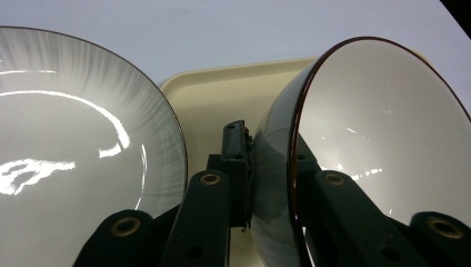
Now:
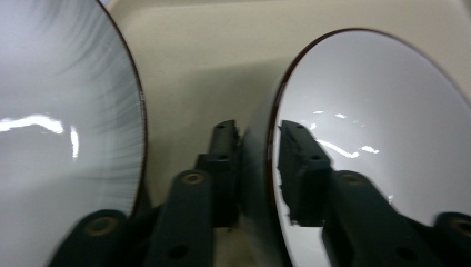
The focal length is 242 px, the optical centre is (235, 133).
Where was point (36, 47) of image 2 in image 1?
[120, 115]
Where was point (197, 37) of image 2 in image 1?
[214, 103]
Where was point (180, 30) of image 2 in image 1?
[203, 99]
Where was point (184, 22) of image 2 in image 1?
[206, 94]
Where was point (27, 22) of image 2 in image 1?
[117, 102]
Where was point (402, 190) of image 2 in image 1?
hidden
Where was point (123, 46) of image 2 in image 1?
[174, 115]
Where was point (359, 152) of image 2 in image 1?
hidden
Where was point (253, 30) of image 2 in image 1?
[252, 96]
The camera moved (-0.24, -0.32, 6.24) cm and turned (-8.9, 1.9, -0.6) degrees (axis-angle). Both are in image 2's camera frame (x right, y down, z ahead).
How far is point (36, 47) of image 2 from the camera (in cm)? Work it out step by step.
Match in image 1: (120, 115)
Lens distortion: small
With the camera's turn undone = (120, 115) rotated by (8.9, -1.9, 0.6) degrees = (107, 74)
Disparity in x = 107 - 36 = 71 px
Pixels from centre = 107 - 235 = -128 px
Depth = (focal length * move right - pixels from centre * move ahead) / disparity = (242 * (-0.24) - (-128) * 6.24) / 71 = (-58.08 - (-798.72)) / 71 = 740.64 / 71 = 10.4 cm
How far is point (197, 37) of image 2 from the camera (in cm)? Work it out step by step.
Match in image 1: (214, 103)
Lens distortion: small
With the camera's turn undone = (214, 103) rotated by (8.9, -1.9, 0.6) degrees = (206, 63)
Disparity in y = 63 - 37 = 26 px
Pixels from centre = 63 - 133 = -70 px
Depth = (focal length * move down - pixels from centre * move ahead) / disparity = (242 * (-0.32) - (-70) * 6.24) / 26 = (-77.44 - (-436.8)) / 26 = 359.36 / 26 = 13.8 cm
